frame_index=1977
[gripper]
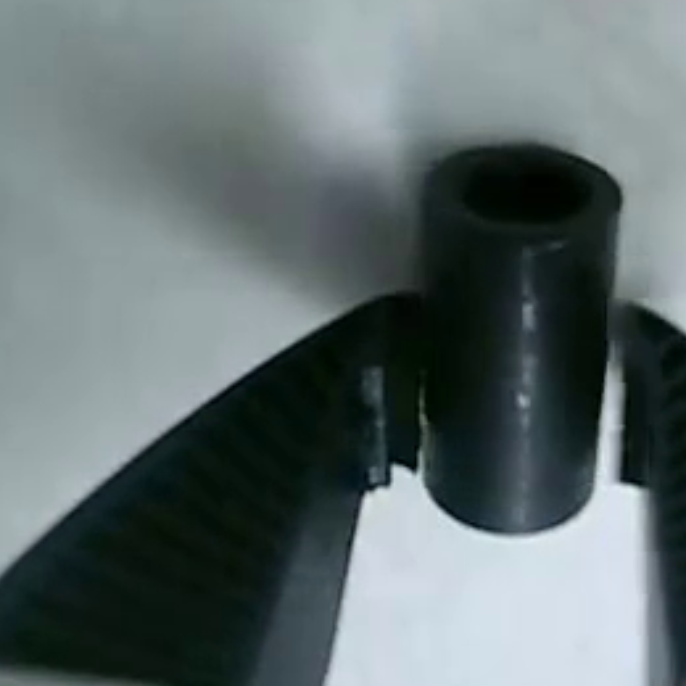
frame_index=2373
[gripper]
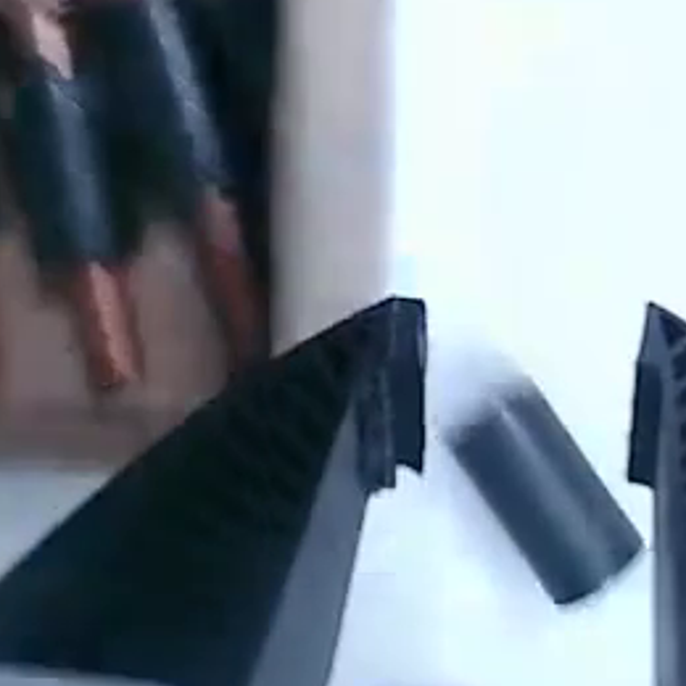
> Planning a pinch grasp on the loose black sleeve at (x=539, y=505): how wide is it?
roughly 1.7 cm
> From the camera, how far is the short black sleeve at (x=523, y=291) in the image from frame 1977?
roughly 11.1 cm
